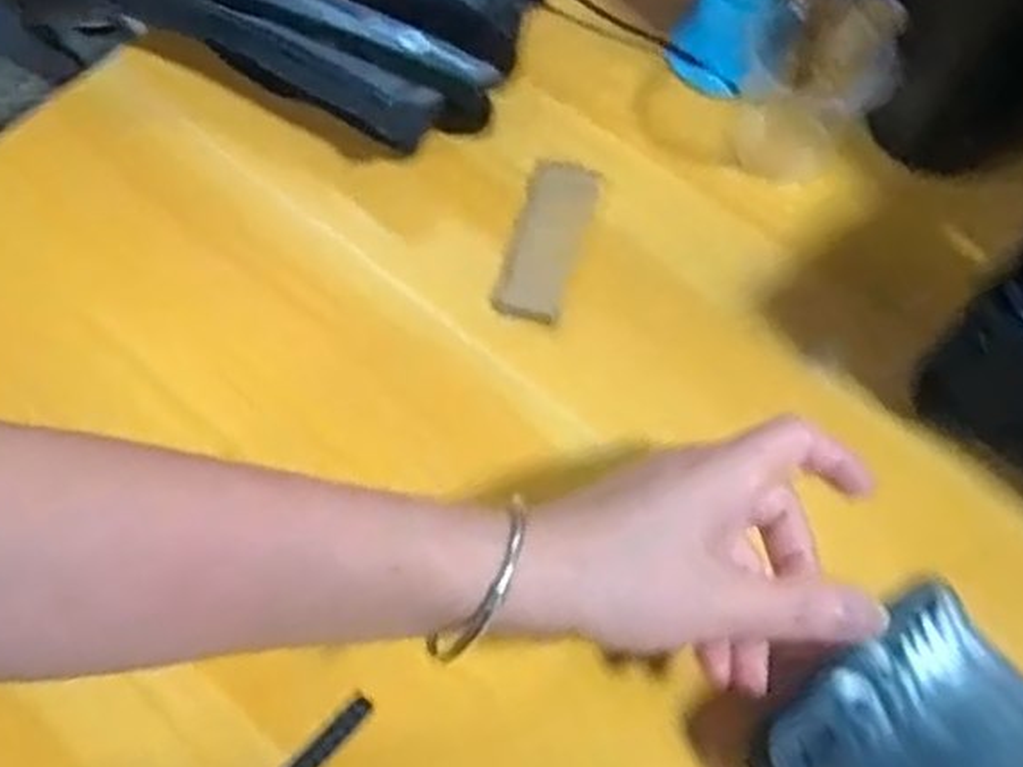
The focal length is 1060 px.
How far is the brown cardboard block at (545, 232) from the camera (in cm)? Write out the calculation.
Opposite edges: (573, 163), (521, 320)
Real size ≈ 7.5 cm
Size in pixels = sqrt((573 - 521)^2 + (320 - 163)^2) = 165 px
Depth = focal length * real size / size in pixels = 1060 * 7.5 / 165 = 48.2 cm
